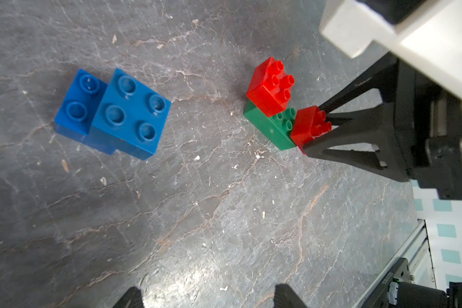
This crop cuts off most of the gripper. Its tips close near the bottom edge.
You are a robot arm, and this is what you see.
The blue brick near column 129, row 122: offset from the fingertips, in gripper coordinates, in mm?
38 millimeters left; 66 millimeters up; 44 millimeters forward
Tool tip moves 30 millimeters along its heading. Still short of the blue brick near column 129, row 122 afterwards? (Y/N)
Y
